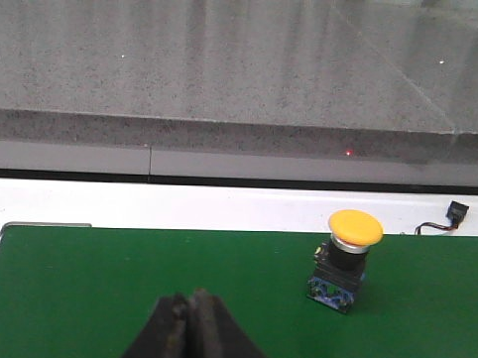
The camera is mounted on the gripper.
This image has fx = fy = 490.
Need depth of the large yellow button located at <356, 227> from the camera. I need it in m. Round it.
Roughly 0.36 metres

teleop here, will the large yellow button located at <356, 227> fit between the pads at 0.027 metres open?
No

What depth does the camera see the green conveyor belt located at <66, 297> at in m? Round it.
Roughly 0.38 metres

